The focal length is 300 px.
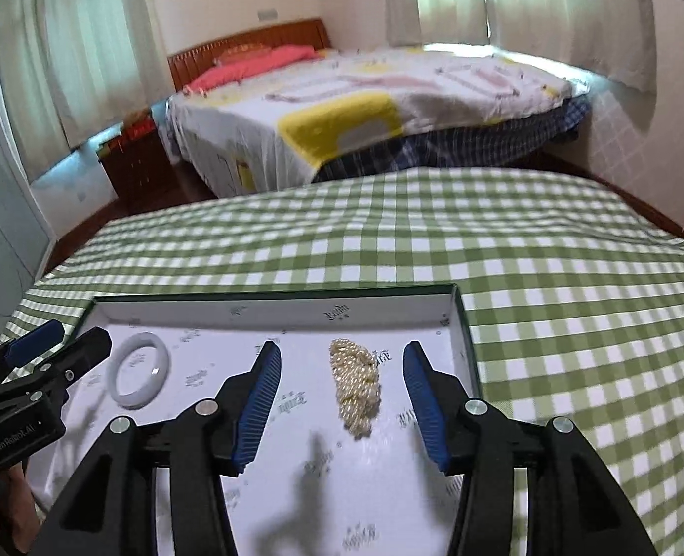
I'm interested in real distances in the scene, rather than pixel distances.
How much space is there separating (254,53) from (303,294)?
2144 millimetres

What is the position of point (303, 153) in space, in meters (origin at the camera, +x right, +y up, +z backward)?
(-0.056, 0.182, -0.418)

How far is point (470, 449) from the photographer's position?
0.208ft

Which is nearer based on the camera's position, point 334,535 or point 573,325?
point 334,535

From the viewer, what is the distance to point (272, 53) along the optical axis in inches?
63.84

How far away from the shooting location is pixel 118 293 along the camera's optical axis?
285 millimetres

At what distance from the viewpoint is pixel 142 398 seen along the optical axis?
7.11 inches

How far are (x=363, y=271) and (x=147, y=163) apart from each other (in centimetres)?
205.2

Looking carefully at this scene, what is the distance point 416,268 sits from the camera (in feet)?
0.773

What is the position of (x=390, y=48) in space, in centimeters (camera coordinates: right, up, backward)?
(33.0, 155.3, -161.2)

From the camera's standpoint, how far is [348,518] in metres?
0.120

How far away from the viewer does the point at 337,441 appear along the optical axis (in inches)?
6.02

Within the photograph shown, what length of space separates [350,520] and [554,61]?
162.1 cm

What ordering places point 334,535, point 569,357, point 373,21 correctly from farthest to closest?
1. point 373,21
2. point 569,357
3. point 334,535

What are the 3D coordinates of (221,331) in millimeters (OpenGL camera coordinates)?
(-94, -42, -221)

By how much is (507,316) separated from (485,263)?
5.0 cm

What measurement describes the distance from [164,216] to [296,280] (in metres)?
0.357

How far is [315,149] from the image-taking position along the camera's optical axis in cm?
42.9

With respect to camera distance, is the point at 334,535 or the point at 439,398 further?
the point at 334,535

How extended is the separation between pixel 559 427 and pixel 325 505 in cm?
12.3

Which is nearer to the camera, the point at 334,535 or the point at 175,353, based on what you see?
the point at 334,535

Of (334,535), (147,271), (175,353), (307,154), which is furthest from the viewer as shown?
(307,154)

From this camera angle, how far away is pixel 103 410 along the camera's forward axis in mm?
177
